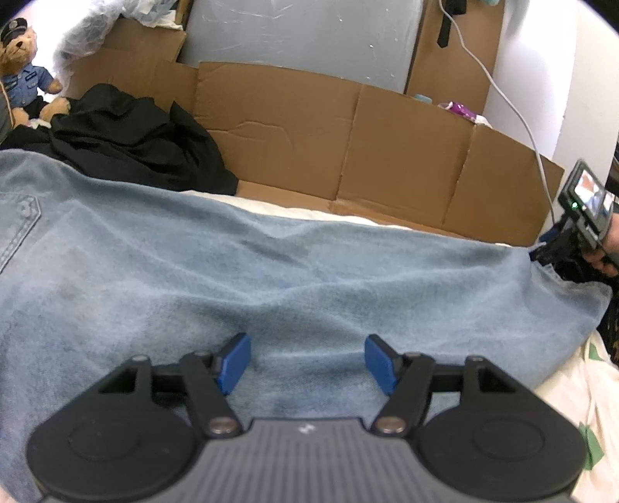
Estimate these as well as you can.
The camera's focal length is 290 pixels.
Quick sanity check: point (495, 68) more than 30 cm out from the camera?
yes
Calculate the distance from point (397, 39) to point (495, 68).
42.2 cm
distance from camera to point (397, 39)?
42.9 cm
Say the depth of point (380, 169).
50.7 cm
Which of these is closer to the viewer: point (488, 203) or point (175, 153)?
point (175, 153)
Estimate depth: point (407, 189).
52.1 cm
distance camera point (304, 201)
50.7 cm
